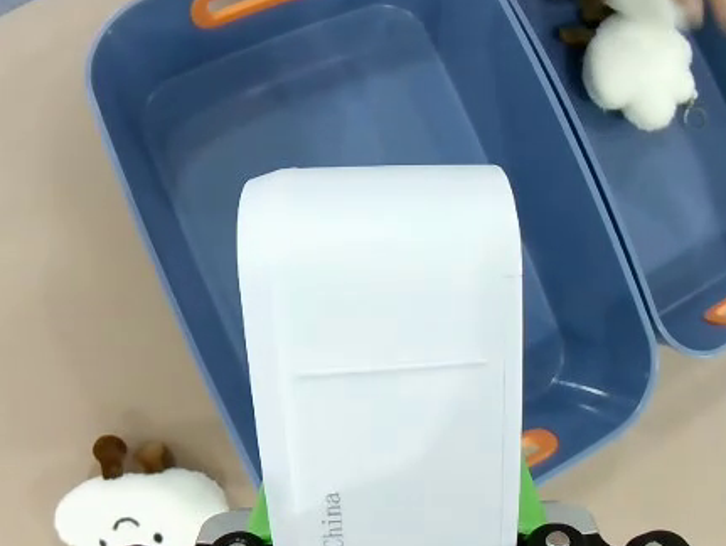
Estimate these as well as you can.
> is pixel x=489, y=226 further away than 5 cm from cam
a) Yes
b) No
a) Yes
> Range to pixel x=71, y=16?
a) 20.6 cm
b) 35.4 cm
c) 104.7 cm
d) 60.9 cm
b) 35.4 cm
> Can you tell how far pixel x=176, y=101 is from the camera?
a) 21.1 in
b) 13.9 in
b) 13.9 in
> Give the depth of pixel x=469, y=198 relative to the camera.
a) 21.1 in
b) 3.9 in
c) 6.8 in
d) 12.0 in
b) 3.9 in
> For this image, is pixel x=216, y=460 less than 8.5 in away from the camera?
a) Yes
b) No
b) No
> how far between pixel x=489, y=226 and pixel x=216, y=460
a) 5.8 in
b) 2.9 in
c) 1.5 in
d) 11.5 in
d) 11.5 in
